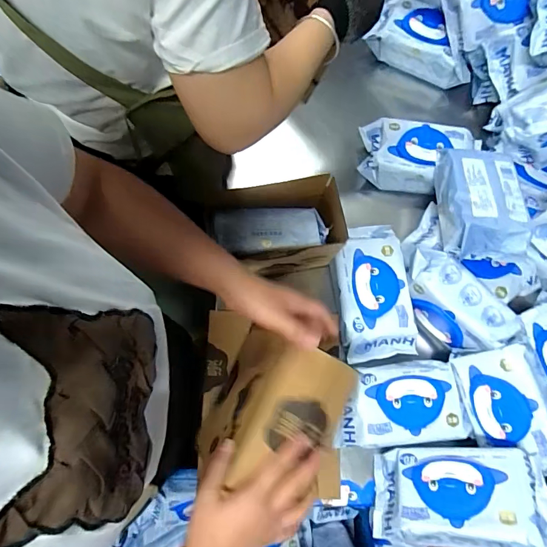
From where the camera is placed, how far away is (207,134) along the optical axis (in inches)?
17.90

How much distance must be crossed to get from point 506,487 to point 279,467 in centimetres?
29.2

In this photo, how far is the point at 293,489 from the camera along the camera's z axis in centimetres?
42.7

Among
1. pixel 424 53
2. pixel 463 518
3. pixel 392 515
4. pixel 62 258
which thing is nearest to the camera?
pixel 62 258

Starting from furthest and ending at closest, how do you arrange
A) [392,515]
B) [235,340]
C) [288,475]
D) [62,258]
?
[235,340] → [392,515] → [288,475] → [62,258]

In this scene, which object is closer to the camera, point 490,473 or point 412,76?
point 490,473

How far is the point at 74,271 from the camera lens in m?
0.258

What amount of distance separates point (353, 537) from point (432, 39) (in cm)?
100.4

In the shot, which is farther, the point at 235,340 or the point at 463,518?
the point at 235,340

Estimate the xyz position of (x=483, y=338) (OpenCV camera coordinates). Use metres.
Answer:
(0.297, 0.092, 0.570)

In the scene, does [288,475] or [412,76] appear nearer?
[288,475]

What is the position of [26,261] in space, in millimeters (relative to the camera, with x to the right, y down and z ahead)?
(-143, -7, 232)

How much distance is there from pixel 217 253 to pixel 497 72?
60.7 cm

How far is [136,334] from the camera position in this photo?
0.291 m

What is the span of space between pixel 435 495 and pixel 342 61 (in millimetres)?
791

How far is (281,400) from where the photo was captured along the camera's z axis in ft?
1.476

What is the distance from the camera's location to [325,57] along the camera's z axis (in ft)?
1.808

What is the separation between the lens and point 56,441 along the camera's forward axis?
0.230 m

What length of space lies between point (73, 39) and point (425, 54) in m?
0.639

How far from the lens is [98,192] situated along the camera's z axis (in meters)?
0.388

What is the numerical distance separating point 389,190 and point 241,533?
585mm

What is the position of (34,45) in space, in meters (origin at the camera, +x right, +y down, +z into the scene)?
(-0.225, -0.215, 0.378)

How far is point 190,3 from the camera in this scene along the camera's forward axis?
32.6cm
